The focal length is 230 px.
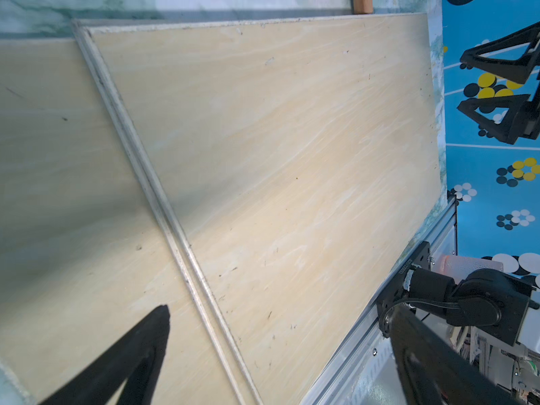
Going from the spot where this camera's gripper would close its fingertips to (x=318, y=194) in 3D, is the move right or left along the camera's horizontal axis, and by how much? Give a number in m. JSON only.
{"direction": "right", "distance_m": 0.047}

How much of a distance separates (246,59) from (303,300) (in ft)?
0.70

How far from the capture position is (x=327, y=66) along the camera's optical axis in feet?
0.72

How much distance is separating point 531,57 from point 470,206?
17.51 inches

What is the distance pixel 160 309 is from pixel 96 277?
0.07 metres

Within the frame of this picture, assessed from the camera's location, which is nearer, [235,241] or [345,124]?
[235,241]

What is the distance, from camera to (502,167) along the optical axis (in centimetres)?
49.5

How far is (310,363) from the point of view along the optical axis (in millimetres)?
258

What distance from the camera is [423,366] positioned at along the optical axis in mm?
77

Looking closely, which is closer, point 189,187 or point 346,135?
point 189,187

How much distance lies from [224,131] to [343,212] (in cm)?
16.6

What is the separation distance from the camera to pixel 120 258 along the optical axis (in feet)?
0.45

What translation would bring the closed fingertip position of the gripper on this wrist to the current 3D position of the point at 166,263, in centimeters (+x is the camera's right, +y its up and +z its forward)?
(-7.0, 0.8, 5.5)

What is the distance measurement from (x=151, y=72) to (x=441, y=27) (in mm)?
596

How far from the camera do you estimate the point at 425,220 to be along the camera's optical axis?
0.46 metres

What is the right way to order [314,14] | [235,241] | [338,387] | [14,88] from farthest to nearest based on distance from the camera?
[338,387] → [314,14] → [235,241] → [14,88]

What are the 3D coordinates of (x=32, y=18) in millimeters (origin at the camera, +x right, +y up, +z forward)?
(-113, 82, 106)

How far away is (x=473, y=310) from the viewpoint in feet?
1.01

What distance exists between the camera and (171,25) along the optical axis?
13.1cm

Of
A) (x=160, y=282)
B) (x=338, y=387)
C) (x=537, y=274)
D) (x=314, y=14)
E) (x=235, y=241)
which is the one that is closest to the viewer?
(x=160, y=282)

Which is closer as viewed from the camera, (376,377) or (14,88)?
(14,88)

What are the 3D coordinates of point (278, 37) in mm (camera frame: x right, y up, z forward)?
(7, 127, 180)

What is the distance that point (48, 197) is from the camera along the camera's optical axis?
0.12 metres

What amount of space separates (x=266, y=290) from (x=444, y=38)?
0.62 metres

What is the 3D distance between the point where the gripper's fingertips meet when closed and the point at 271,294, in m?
0.12

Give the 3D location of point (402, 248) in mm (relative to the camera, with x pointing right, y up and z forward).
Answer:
(223, -71, 381)

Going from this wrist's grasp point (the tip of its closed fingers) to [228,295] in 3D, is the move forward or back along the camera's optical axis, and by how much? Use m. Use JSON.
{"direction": "forward", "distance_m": 0.084}
